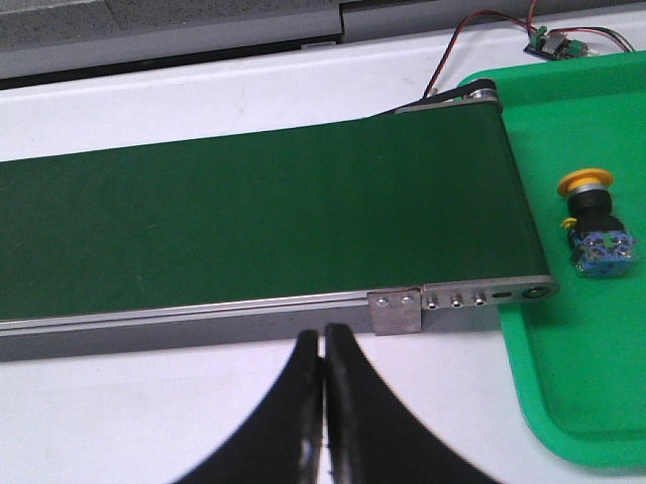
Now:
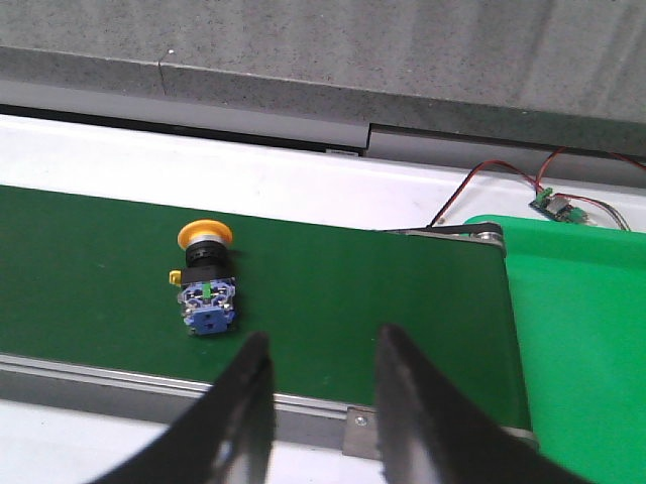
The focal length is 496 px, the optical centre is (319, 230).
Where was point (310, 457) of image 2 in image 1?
hidden
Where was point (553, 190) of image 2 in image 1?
[547, 27]
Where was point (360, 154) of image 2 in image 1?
[338, 42]
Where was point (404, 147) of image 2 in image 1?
[381, 22]
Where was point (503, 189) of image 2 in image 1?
[493, 40]
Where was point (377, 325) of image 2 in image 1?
[381, 211]
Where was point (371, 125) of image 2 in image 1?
[341, 6]
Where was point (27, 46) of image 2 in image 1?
out of view
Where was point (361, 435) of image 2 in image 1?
[386, 315]
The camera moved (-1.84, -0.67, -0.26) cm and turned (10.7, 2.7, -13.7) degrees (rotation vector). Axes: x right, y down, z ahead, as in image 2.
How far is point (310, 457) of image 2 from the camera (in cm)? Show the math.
In image 1: hidden, so can't triangulate
Depth ≈ 34.2 cm
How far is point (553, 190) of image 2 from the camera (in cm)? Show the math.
In image 1: (547, 27)
Lens distortion: small
Without the rotation = (547, 27) rotated by (-10.7, -2.7, 13.7) degrees = (538, 183)
Parallax in x = 538 - 553 = -15 px
Pixels from centre = 538 - 319 = 219 px
Depth = (focal length * move right - pixels from centre * move ahead) / parallax = (496 * (-1.84) - 219 * (-0.26)) / (-15) = (-912.64 - (-56.94)) / (-15) = -855.7 / (-15) = 57.0 cm
